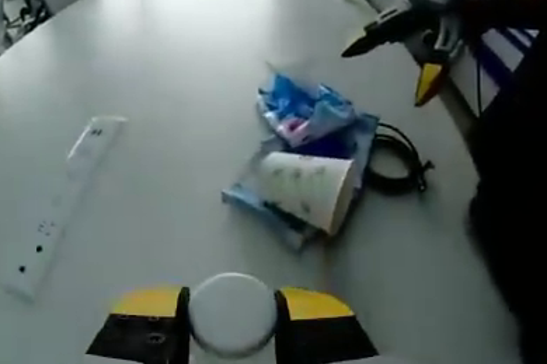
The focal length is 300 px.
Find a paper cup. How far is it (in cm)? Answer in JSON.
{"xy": [309, 186], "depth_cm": 26.9}
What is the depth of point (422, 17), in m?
0.329
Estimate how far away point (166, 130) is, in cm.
41.3
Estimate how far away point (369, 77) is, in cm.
49.5
